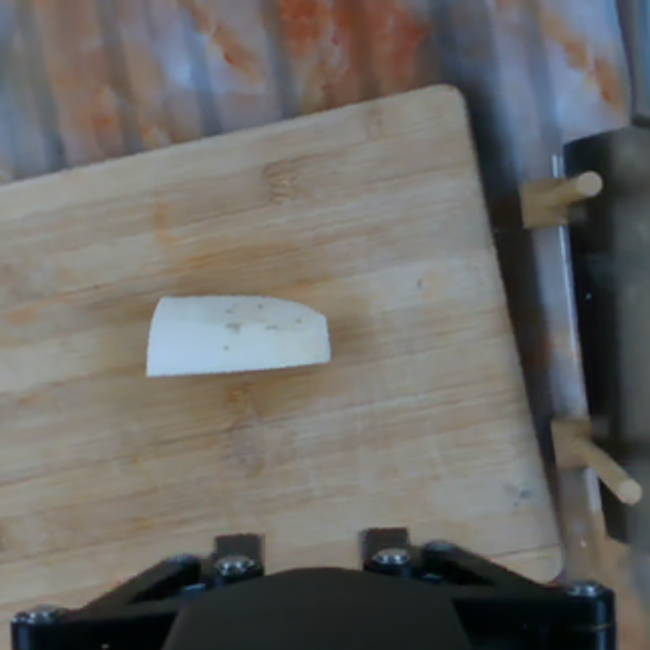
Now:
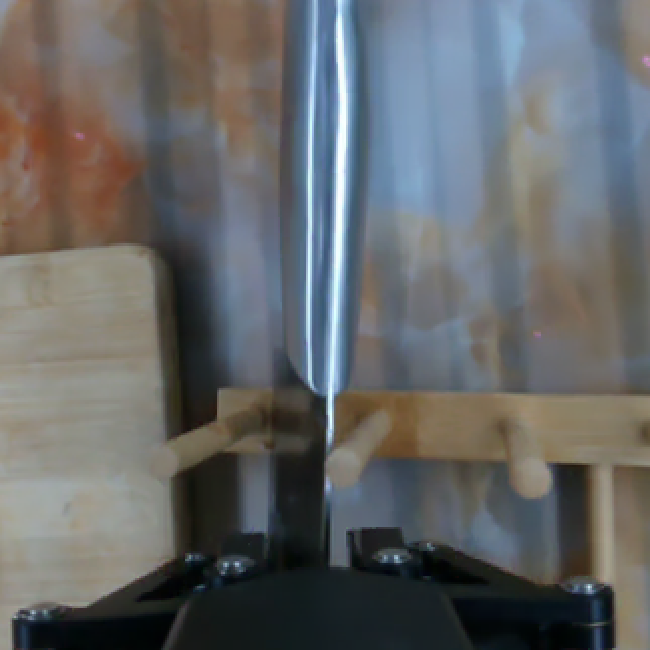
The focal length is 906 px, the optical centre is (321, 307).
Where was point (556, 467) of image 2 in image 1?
out of view
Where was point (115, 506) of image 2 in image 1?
[457, 277]
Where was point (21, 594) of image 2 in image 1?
[392, 352]
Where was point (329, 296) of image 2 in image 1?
out of view
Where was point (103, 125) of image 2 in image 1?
[394, 1]
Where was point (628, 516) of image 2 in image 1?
out of view
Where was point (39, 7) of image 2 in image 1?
out of view
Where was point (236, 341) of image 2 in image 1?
[519, 150]
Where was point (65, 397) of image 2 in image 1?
[406, 204]
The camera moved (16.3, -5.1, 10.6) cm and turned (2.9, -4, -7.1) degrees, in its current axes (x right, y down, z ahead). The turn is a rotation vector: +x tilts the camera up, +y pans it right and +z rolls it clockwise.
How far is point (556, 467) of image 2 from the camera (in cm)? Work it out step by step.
Same point in image 1: out of view, so can't triangulate
Estimated depth ≈ 30.5 cm
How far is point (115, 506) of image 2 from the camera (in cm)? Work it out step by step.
Same point in image 1: (457, 277)
Lens distortion: small
Without the rotation = (457, 277) rotated by (-2.9, 4, 7.1) degrees = (522, 344)
Shift in x = 522 − 115 = 407 px
Pixels from centre = 522 − 321 = 201 px
Depth = (focal length × move right − pixels from centre × move ahead) ÷ shift = (906 × 16.3 − 201 × 10.6) ÷ 407 = (14767.8 − 2130.6) ÷ 407 = 12637.2 ÷ 407 = 31.0 cm
